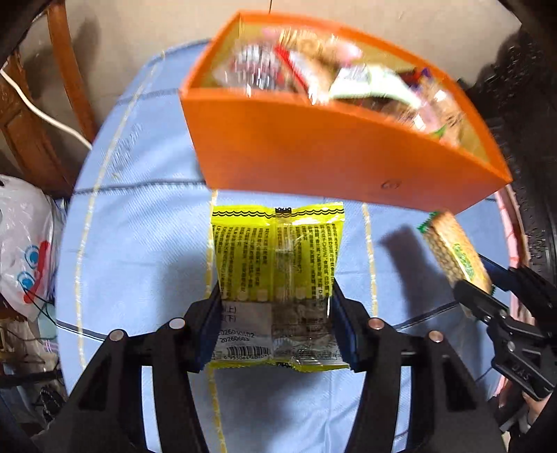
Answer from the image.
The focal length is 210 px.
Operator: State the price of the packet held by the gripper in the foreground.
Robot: The photo doesn't show what the packet costs, so I can't tell.
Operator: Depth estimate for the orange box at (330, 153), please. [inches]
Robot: 5.6 inches
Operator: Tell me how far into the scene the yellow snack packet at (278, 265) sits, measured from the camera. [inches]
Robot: 4.3 inches
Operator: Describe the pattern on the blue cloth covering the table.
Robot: The blue cloth has thin dark lines and yellowish stripes running across it.
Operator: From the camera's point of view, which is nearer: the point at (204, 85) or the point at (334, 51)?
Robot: the point at (204, 85)
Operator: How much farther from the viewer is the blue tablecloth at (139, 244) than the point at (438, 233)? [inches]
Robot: 1.7 inches
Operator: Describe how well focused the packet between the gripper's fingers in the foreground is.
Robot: Fairly sharp and clear.
